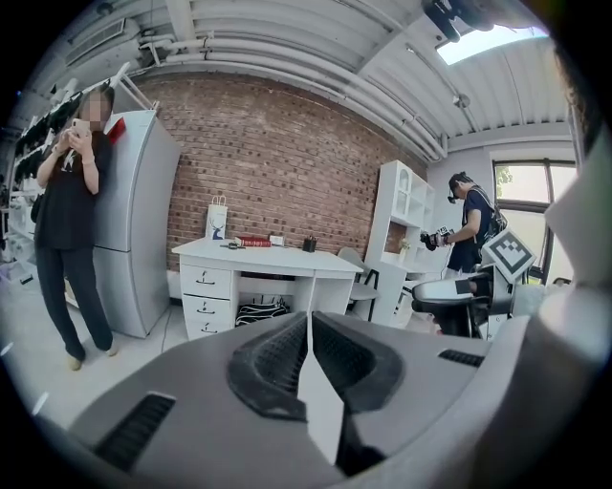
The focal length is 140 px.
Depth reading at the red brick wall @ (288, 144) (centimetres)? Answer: 124 cm
